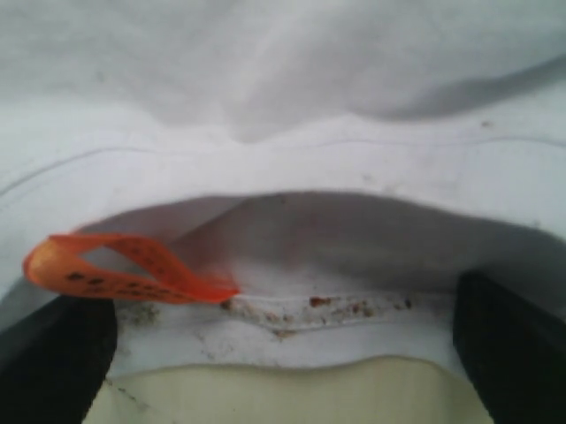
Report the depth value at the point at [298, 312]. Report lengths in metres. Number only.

0.119

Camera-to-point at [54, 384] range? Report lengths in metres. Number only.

0.091

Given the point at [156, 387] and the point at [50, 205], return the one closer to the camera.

point at [50, 205]

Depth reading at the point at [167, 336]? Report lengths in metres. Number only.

0.122

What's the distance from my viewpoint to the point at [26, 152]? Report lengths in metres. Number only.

0.098

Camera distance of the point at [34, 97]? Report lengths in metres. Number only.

0.104

